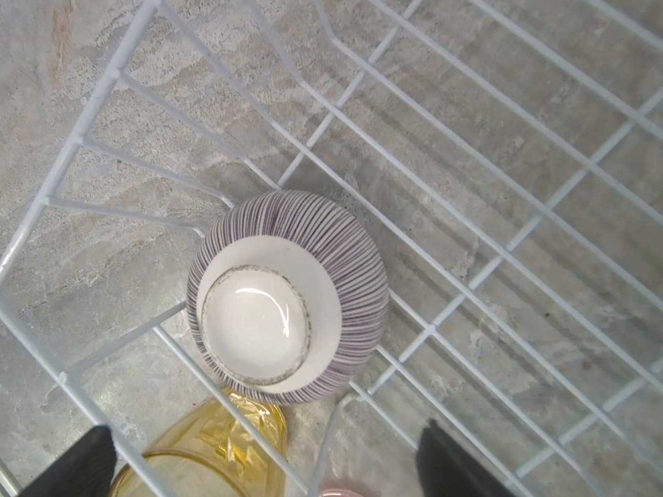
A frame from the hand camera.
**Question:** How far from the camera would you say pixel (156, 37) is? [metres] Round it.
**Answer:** 0.22

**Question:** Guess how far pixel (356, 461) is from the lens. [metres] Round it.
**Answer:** 0.23

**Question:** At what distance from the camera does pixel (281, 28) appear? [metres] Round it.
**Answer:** 0.21

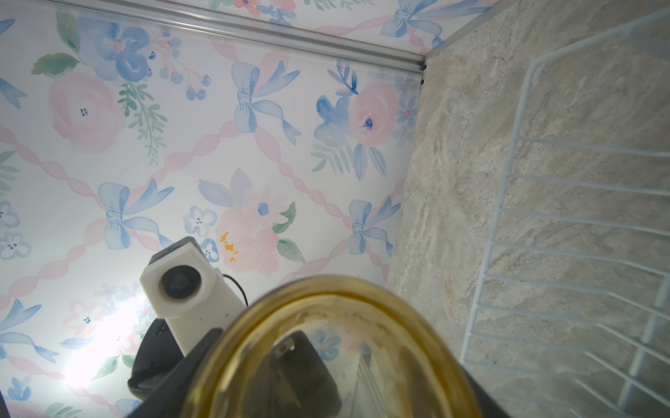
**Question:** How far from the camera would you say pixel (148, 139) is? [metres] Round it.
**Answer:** 0.52

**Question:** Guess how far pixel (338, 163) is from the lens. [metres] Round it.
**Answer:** 0.60

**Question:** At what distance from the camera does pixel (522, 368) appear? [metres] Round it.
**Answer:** 0.26

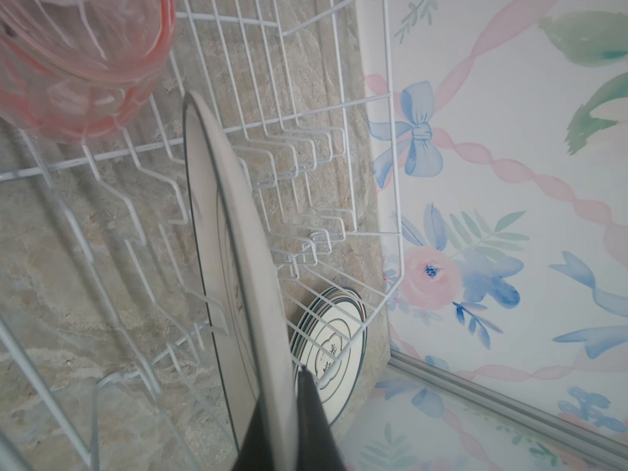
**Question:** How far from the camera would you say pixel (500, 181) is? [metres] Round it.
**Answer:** 0.43

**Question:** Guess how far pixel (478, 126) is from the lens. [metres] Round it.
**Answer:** 0.42

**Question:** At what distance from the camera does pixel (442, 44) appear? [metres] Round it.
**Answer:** 0.40

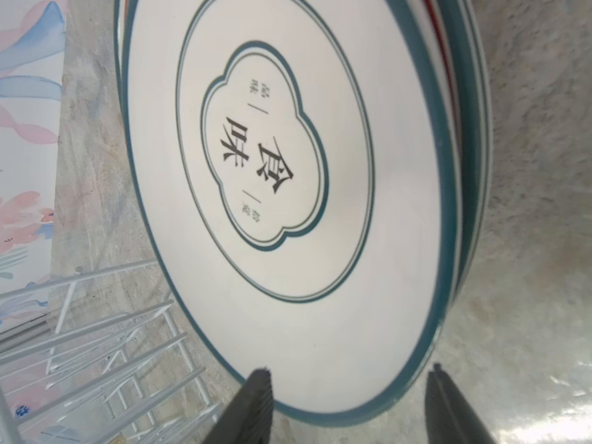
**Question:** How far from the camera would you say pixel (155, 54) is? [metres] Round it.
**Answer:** 0.17

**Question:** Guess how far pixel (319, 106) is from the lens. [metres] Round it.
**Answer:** 0.11

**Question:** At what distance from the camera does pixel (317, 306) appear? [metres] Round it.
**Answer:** 0.13

